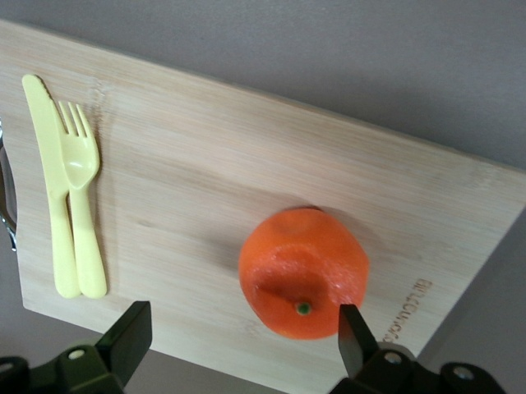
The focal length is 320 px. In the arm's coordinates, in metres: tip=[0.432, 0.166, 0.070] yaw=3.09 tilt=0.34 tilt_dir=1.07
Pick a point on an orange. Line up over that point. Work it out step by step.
Orange: pixel (304, 267)
Spot straight below the gripper: (250, 303)
Offset right in the picture: about 0.030 m
Offset up in the picture: about 0.027 m
Picture right, in the arm's axes = (cos(yaw), sin(yaw)) = (cos(3.09), sin(3.09)) = (-0.999, 0.052)
Picture up, in the arm's axes = (-sin(yaw), cos(yaw)) = (-0.052, -0.999)
Move = offset right * picture right + offset up * picture up = 0.030 * (-0.999, 0.052) + 0.027 * (-0.052, -0.999) = (-0.031, -0.025) m
Goal = tip + move = (0.432, 0.166) + (-0.031, -0.025) = (0.401, 0.141) m
Distance to move = sqrt((-0.031)^2 + (-0.025)^2) = 0.040 m
Lined up before the move (within 0.02 m)? 0.040 >= 0.02, so no
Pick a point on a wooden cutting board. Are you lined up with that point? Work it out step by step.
Wooden cutting board: pixel (205, 156)
Spot straight below the gripper: (250, 303)
Offset right in the picture: about -0.034 m
Offset up in the picture: about 0.070 m
Picture right, in the arm's axes = (cos(yaw), sin(yaw)) = (cos(3.09), sin(3.09)) = (-0.999, 0.052)
Picture up, in the arm's axes = (-sin(yaw), cos(yaw)) = (-0.052, -0.999)
Move = offset right * picture right + offset up * picture up = -0.034 * (-0.999, 0.052) + 0.070 * (-0.052, -0.999) = (0.030, -0.072) m
Goal = tip + move = (0.432, 0.166) + (0.030, -0.072) = (0.462, 0.094) m
Distance to move = sqrt(0.030^2 + (-0.072)^2) = 0.078 m
Lined up (within 0.02 m)? 0.078 >= 0.02, so no
